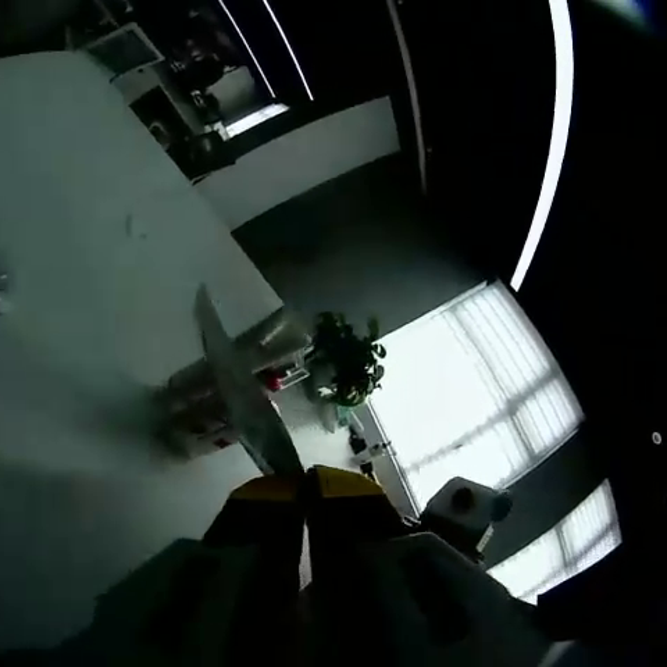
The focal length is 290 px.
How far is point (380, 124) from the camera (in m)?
2.445
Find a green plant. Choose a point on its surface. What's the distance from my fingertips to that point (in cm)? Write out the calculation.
Where the fingertips would meet: pixel (293, 447), depth ≈ 12.4 cm
Green plant: pixel (353, 357), depth ≈ 110.6 cm
Ahead = object depth − fingertip depth = 110.6 − 12.4 = 98.2 cm
Right of the fingertips ≈ 21.2 cm
Down from the fingertips ≈ 3.9 cm
Distance = √(ahead² + right² + down²) = √(98.2² + 21.2² + 3.9²) = 100.5 cm
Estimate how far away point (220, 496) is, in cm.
31.3
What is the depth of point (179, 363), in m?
0.389
